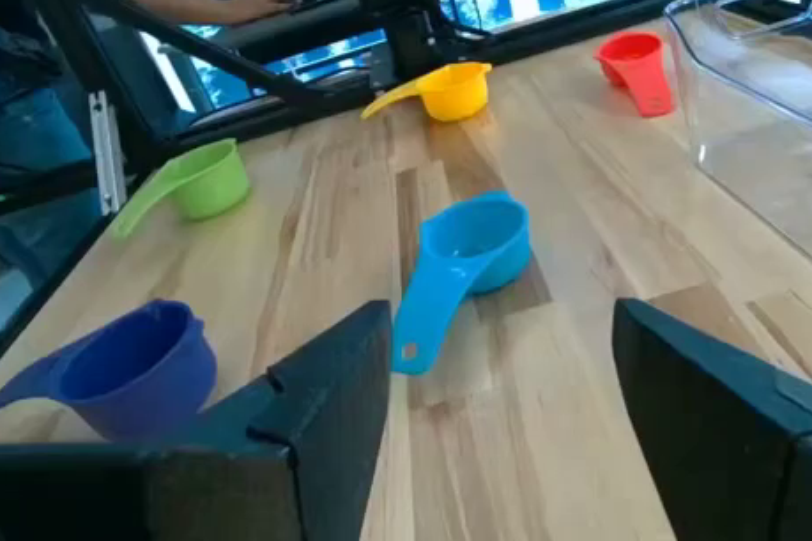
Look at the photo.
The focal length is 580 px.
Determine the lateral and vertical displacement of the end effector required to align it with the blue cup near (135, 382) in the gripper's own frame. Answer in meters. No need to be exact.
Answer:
Left by 0.17 m, then down by 0.12 m.
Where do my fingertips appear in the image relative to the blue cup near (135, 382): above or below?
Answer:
Above.
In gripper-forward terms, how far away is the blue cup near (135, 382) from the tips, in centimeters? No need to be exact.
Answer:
14 cm.
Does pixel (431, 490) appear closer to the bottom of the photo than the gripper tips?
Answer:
Yes.
